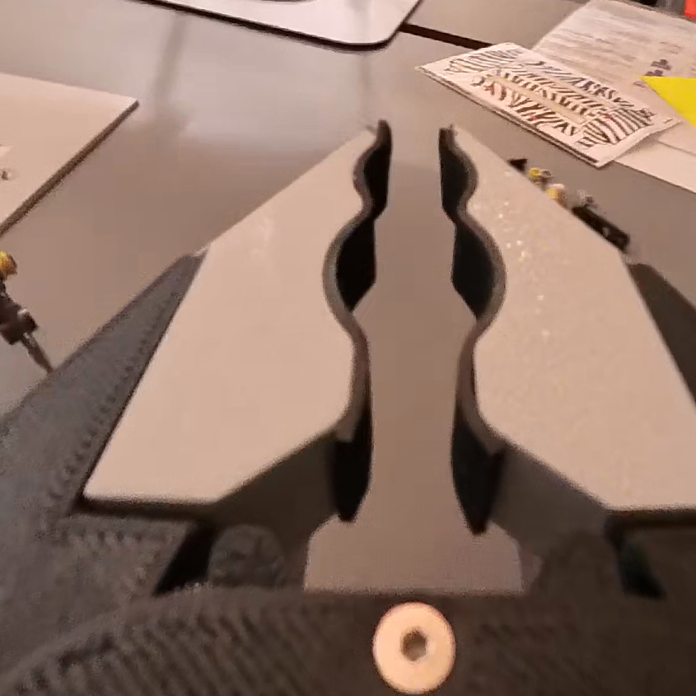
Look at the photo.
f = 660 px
If I drew a straight line from point (675, 39) to point (384, 400), how long would it be, in inches? Answer in JSON. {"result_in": 18.2}
In terms of depth, which comes first from the camera: point (675, 39) or point (119, 296)? Answer in JSON. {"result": "point (119, 296)"}
What's the distance to point (156, 521) from the camera position, in inches? Answer in JSON. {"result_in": 2.8}
Where along the depth axis is point (397, 351), counting from the camera, in inches? Answer in JSON. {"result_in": 9.5}
Report the depth value at point (441, 467). (Unit: inches) Answer in JSON. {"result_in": 8.3}
Compute the depth of point (384, 400) in camera coordinates. (Unit: inches) Answer in JSON. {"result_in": 8.9}
